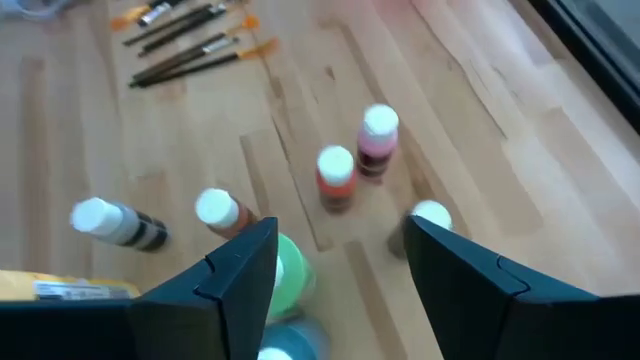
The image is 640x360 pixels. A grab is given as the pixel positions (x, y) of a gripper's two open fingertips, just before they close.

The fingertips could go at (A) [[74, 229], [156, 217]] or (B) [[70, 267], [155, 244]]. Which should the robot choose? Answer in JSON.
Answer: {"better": "A", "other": "slips"}

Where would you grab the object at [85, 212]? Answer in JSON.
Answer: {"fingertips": [[99, 255], [131, 194]]}

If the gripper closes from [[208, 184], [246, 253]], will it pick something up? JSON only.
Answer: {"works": true}

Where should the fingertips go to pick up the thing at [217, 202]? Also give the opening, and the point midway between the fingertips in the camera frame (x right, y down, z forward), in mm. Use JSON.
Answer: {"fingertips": [[208, 243], [248, 192]], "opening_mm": 52, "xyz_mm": [-73, 34, 267]}

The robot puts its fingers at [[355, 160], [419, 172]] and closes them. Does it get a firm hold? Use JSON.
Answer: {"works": false, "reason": "slips"}

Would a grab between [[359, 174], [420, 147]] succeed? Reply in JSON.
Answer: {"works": false, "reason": "slips"}

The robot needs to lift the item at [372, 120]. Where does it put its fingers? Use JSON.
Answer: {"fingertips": [[347, 134], [408, 146]]}

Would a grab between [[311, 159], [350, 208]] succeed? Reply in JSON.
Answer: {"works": true}

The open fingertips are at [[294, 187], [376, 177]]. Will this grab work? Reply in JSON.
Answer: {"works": true}

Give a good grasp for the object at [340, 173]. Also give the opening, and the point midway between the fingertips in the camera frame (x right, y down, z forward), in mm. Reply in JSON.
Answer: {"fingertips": [[305, 180], [365, 176]], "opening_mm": 51, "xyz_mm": [14, 1, 273]}

